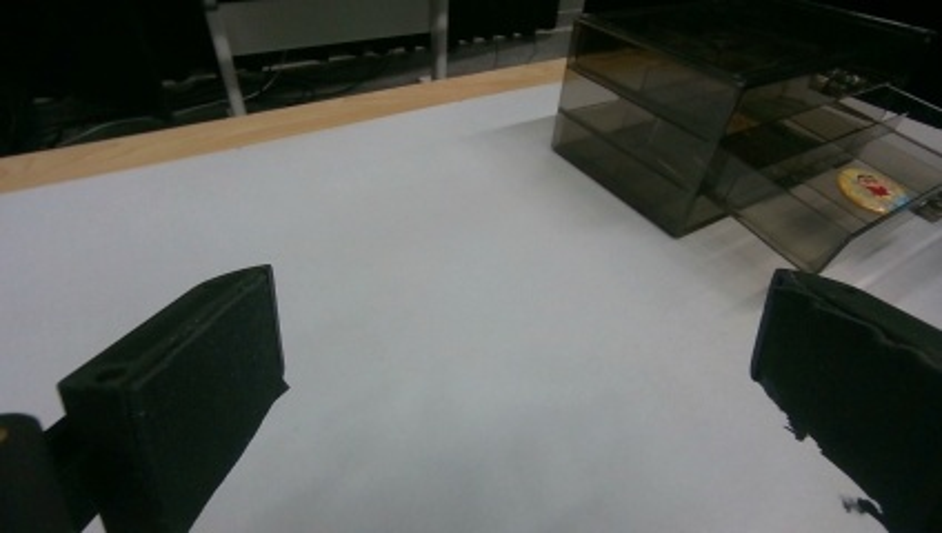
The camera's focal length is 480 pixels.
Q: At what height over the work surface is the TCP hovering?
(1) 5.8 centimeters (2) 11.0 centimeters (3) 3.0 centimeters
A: (2) 11.0 centimeters
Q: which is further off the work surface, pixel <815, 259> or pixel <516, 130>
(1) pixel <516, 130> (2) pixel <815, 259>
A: (2) pixel <815, 259>
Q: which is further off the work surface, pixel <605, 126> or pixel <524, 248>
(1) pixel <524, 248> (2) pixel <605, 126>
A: (2) pixel <605, 126>
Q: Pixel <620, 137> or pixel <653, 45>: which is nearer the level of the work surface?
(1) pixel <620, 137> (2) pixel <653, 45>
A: (1) pixel <620, 137>
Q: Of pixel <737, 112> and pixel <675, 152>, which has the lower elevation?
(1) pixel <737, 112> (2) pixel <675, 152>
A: (2) pixel <675, 152>
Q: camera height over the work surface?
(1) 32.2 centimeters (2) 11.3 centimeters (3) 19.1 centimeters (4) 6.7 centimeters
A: (3) 19.1 centimeters
